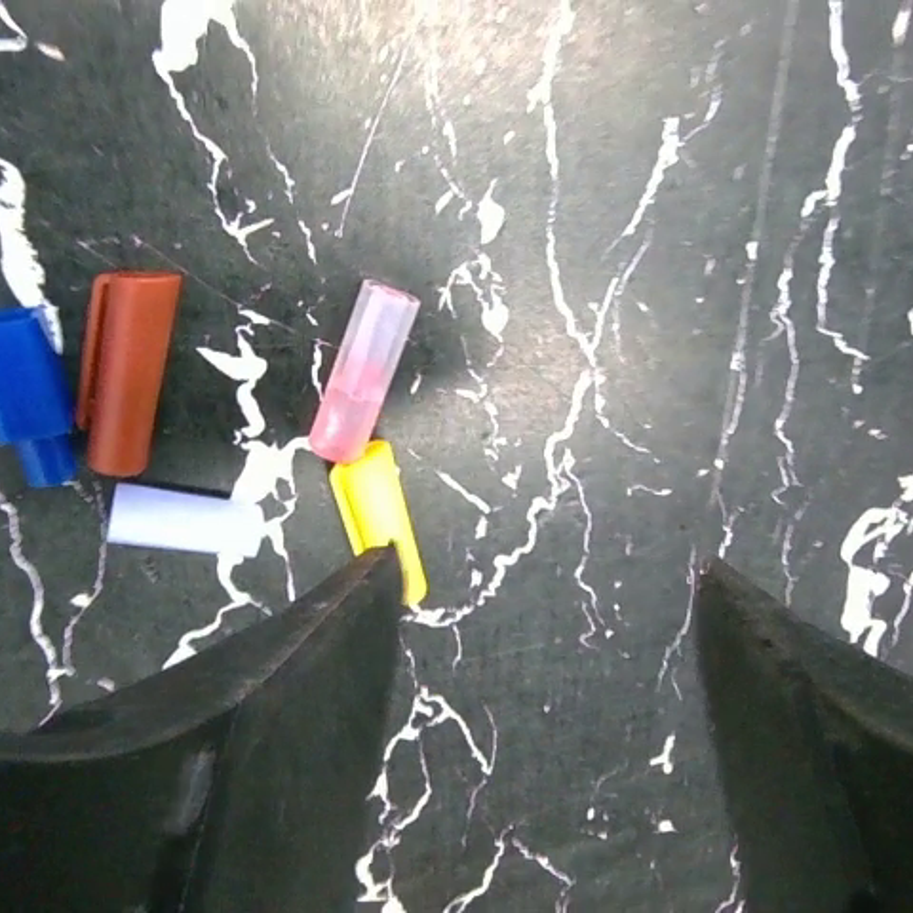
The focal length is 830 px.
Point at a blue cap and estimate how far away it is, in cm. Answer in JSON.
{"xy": [8, 352], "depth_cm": 14.7}
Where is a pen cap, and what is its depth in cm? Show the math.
Position in the image: (130, 299)
Edge pixels: (101, 472), (139, 272)
Size in pixels = sqrt((139 - 101)^2 + (472 - 272)^2) = 204 px
Real size: about 4.0 cm
Distance from the camera = focal length * real size / size in pixels = 830 * 4.0 / 204 = 16.3 cm
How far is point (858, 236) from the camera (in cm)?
21.7
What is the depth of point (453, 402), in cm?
19.4
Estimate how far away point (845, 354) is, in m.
0.23
